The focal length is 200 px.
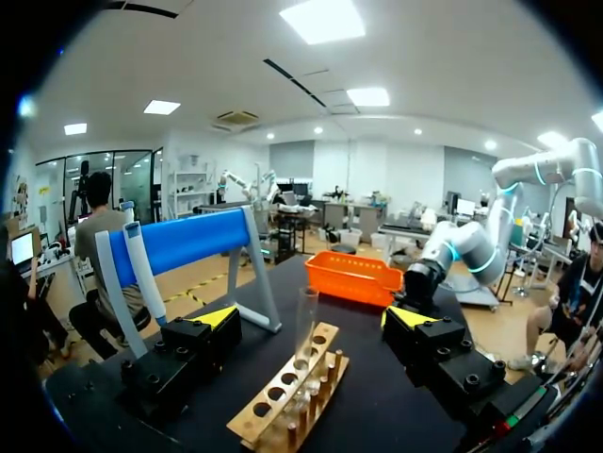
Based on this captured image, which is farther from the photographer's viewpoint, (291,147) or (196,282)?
(291,147)

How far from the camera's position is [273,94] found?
261.5cm

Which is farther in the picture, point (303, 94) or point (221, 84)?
point (303, 94)

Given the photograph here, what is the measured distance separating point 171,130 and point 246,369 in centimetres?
507.9

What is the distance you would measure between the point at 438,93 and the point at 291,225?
3128 mm

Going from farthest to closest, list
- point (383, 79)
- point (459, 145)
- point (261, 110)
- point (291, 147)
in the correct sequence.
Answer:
point (291, 147), point (459, 145), point (261, 110), point (383, 79)

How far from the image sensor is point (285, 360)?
32.9 centimetres

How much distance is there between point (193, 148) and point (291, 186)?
3006mm

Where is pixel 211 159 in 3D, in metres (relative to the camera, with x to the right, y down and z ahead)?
(-2.573, -1.993, 4.453)

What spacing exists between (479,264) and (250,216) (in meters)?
0.559

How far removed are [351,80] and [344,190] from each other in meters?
3.464

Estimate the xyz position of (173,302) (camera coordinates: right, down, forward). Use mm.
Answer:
(-1373, 664, 1582)

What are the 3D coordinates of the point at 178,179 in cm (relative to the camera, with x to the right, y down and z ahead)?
(-304.8, -129.6, 374.8)

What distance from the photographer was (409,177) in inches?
178.87

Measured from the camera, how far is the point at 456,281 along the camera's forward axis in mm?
1982

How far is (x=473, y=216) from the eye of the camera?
3.634 metres

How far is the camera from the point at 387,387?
10.04 inches

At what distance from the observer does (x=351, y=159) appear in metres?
5.171

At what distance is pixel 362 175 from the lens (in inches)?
196.48

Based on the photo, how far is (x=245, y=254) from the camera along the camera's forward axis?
2995mm

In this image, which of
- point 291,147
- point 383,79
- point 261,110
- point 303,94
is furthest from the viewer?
point 291,147

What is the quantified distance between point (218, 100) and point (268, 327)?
142.20 inches

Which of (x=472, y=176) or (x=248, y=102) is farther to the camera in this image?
(x=472, y=176)
